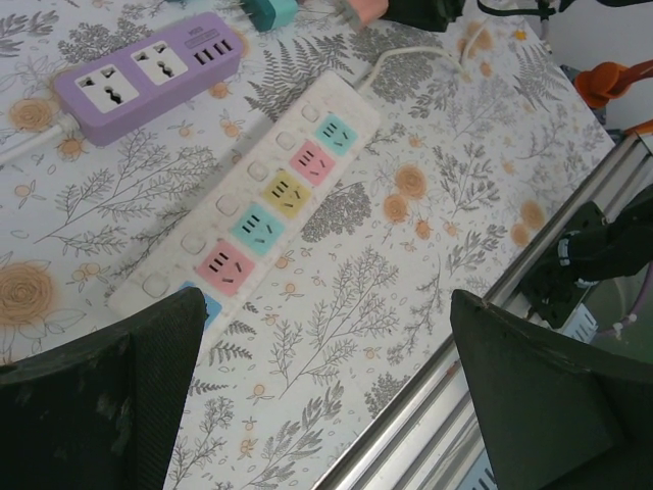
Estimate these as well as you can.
- For the point at (68,453) and the aluminium rail at (429,408), whose distance to the camera is larger?
1. the aluminium rail at (429,408)
2. the point at (68,453)
- 1.
- which one is more distant the point at (601,373) or the point at (224,137)
1. the point at (224,137)
2. the point at (601,373)
- 1.
- What's the depth of the white socket strip at (267,194) in this frame?
1. 340 mm
2. 739 mm
3. 1605 mm
4. 3485 mm
- 1.
- Camera-to-point at (271,402) range?
1. 70 mm
2. 327 mm
3. 707 mm
4. 151 mm
- 2.
- Assess if the point at (152,420) is at a larger distance from the camera than the point at (379,344).
1. Yes
2. No
- 2.
- Depth reading at the point at (539,102)?
1. 839 mm
2. 390 mm
3. 266 mm
4. 572 mm
- 4.
